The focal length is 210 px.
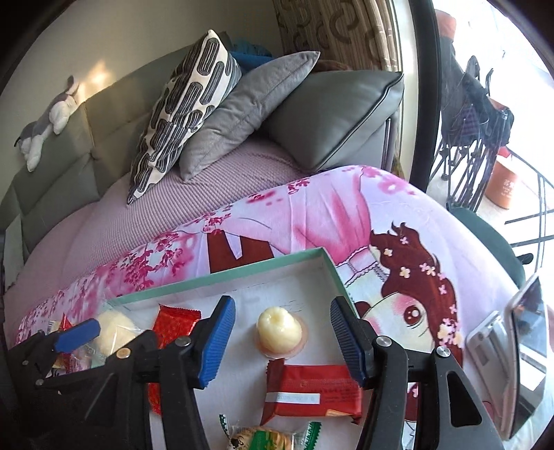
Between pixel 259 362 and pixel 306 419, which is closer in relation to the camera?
pixel 306 419

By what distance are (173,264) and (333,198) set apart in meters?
0.245

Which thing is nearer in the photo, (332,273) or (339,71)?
(332,273)

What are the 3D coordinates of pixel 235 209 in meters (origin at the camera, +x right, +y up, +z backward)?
(-0.070, 0.054, -0.321)

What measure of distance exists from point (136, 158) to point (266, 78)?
13.43 inches

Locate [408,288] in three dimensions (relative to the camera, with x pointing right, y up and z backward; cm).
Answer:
(12.7, -4.4, -18.3)

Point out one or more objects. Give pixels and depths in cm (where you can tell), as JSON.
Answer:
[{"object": "clear-wrapped pale bun", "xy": [113, 329]}, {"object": "phone", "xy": [516, 353]}, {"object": "green-wrapped snack", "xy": [267, 438]}, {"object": "jelly cup", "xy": [279, 332], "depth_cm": 15.3}, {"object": "plush toy", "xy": [48, 121]}, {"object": "red patterned packet", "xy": [175, 325], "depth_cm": 19.1}]

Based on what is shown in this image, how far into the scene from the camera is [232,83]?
350 mm

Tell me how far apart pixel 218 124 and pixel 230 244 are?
0.285 meters

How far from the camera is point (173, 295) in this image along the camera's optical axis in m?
0.216

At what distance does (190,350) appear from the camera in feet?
0.237

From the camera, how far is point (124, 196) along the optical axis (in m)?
0.455

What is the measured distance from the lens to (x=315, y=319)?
0.186m

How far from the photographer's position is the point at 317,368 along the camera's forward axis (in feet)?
0.438

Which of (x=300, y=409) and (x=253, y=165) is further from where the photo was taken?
(x=253, y=165)

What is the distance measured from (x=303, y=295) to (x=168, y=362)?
0.516ft

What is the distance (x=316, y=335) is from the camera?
0.176 metres

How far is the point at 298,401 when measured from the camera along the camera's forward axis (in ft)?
0.391
